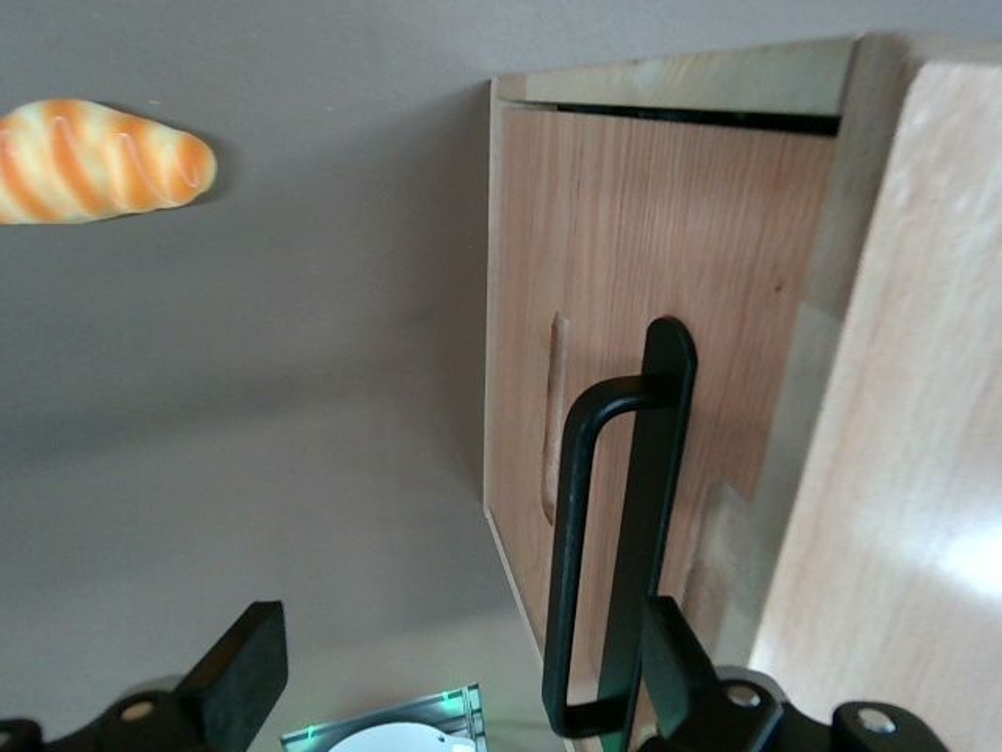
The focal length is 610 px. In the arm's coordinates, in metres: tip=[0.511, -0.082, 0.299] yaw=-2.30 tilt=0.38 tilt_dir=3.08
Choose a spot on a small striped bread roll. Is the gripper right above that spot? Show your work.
Small striped bread roll: pixel (97, 159)
Where the gripper would land: (380, 276)
Offset right in the picture ≈ -0.143 m
Offset up in the picture ≈ 0.087 m
Picture right, in the arm's axes = (cos(yaw), sin(yaw)) = (cos(-2.30), sin(-2.30)) = (-0.666, -0.746)
Picture up, in the arm's axes = (-sin(yaw), cos(yaw)) = (0.746, -0.666)
Move = offset right · picture right + offset up · picture up = -0.143 · (-0.666, -0.746) + 0.087 · (0.746, -0.666) = (0.160, 0.049) m
New position = tip + move = (0.511, -0.082) + (0.160, 0.049) = (0.671, -0.033) m
Length of the move = √(0.160² + 0.049²) = 0.167 m
Lined up (within 0.02 m)? 0.167 ≥ 0.02, so no
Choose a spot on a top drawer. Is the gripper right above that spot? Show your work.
Top drawer: pixel (736, 281)
Where the gripper would land: (380, 276)
Offset right in the picture ≈ 0.080 m
Offset up in the picture ≈ 0.073 m
Picture right, in the arm's axes = (cos(yaw), sin(yaw)) = (cos(-2.30), sin(-2.30)) = (-0.666, -0.746)
Picture up, in the arm's axes = (-sin(yaw), cos(yaw)) = (0.746, -0.666)
Move = offset right · picture right + offset up · picture up = 0.080 · (-0.666, -0.746) + 0.073 · (0.746, -0.666) = (0.001, -0.108) m
New position = tip + move = (0.511, -0.082) + (0.001, -0.108) = (0.512, -0.190) m
Length of the move = √(0.001² + (-0.108)²) = 0.108 m
Lined up (within 0.02 m)? 0.108 ≥ 0.02, so no
